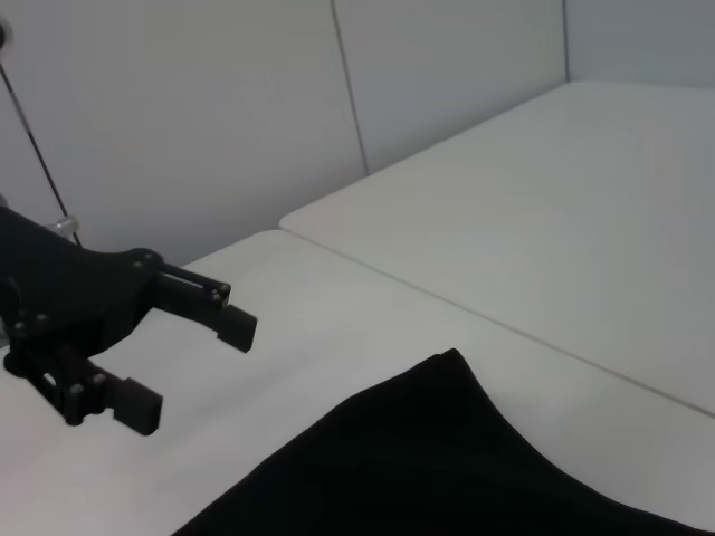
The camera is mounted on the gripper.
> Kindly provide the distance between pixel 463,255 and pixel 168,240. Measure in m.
Somewhere around 0.385 m.
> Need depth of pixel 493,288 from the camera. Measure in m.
I'd estimate 0.598 m.
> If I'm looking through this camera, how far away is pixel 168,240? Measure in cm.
The depth is 84.3 cm.
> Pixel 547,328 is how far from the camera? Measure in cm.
52.9 cm, roughly.
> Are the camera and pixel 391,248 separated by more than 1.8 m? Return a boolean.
False
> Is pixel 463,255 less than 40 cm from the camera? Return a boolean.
False
